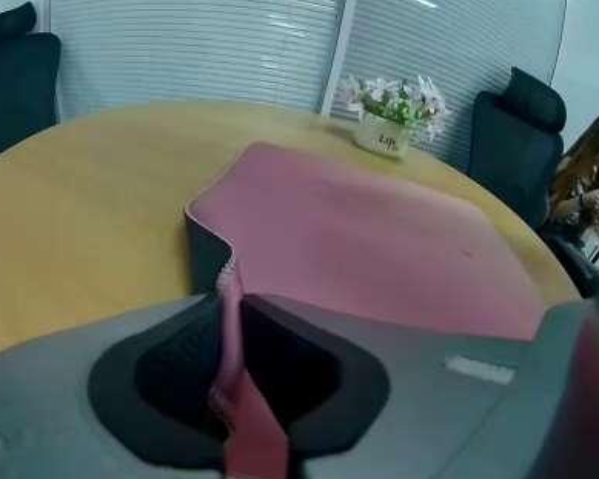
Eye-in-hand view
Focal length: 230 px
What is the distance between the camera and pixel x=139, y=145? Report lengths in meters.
Looks like 0.269 meters.

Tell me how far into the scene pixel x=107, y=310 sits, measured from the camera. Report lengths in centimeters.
Approximately 11.6 centimeters.

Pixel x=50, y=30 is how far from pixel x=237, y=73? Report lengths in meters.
The distance is about 0.777 meters.

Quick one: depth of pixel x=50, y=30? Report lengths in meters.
It's about 0.284 meters away.

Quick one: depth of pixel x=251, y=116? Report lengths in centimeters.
Maybe 50.8 centimeters.

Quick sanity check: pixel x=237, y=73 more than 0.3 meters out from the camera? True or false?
true

